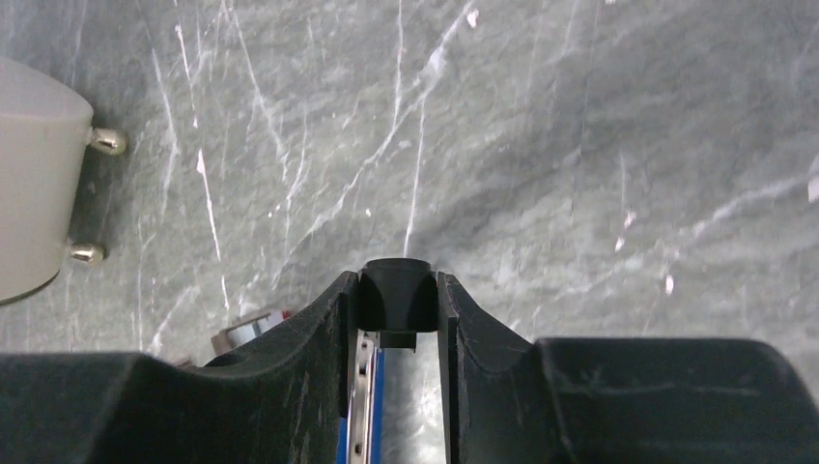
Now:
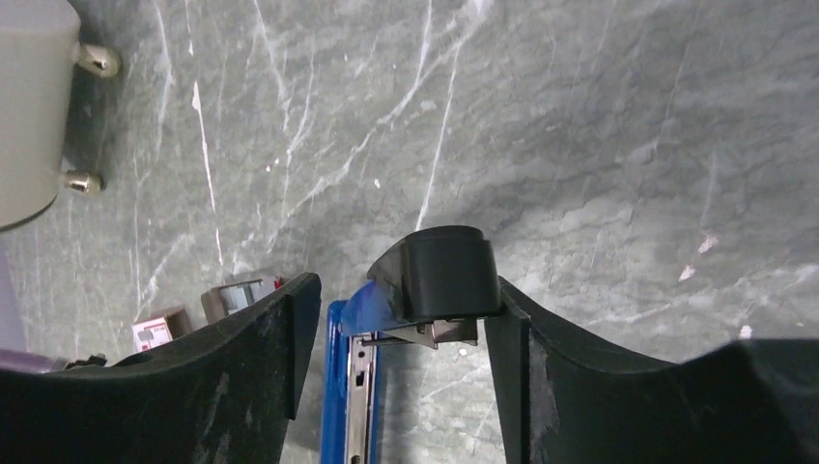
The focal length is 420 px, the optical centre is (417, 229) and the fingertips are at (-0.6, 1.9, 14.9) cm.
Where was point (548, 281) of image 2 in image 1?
[517, 270]
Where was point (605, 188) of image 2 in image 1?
[548, 188]
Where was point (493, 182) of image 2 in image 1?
[463, 196]
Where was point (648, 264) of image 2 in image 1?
[591, 242]
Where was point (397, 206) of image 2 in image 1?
[387, 229]
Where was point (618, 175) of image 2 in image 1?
[556, 177]
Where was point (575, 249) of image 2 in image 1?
[534, 240]
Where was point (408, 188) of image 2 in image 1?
[394, 212]
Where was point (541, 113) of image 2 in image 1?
[493, 139]
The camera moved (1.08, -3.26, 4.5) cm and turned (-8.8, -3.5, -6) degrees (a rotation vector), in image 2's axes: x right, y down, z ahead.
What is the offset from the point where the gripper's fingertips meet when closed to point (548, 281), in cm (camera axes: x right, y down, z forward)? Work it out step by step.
Match in image 1: (517, 270)
Lens distortion: small
With the camera's turn undone = (517, 270) rotated by (8.8, 3.5, 6) degrees = (542, 217)
Parallax in y = 217 - 281 = -64 px
Pixels from centre = 217 - 229 = -12 px
Depth = (focal length × move down - pixels from centre × move ahead) / parallax = (420 × (-3.26) - (-12) × 4.5) / (-64) = (-1369.2 - (-54)) / (-64) = -1315.2 / (-64) = 20.6 cm
Right of the camera = (x - centre x) × depth / focal length = (548 - 417) × 20.6 / 420 = 6.4 cm
Down from the camera = (y - centre y) × depth / focal length = (281 - 229) × 20.6 / 420 = 2.6 cm
Offset = (right, down, depth) - fingertips = (6.4, 2.6, 20.6) - (-0.6, 1.9, 14.9) = (7.0, 0.7, 5.7) cm
Is that point where the fingertips would close? no
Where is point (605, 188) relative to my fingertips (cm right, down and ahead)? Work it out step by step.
Match in image 1: (548, 188)
Lens distortion: small
With the camera's turn undone = (548, 188) rotated by (8.8, 3.5, 6) degrees = (588, 136)
Parallax in y = 136 - 188 = -52 px
Pixels from centre = 136 - 229 = -93 px
Depth = (focal length × move down - pixels from centre × move ahead) / parallax = (420 × (-3.26) - (-93) × 4.5) / (-52) = (-1369.2 - (-418.5)) / (-52) = -950.7 / (-52) = 18.3 cm
Right of the camera = (x - centre x) × depth / focal length = (605 - 417) × 18.3 / 420 = 8.2 cm
Down from the camera = (y - centre y) × depth / focal length = (188 - 229) × 18.3 / 420 = -1.8 cm
Offset = (right, down, depth) - fingertips = (8.2, -1.8, 18.3) - (-0.6, 1.9, 14.9) = (8.8, -3.7, 3.4) cm
Is that point where the fingertips would close? no
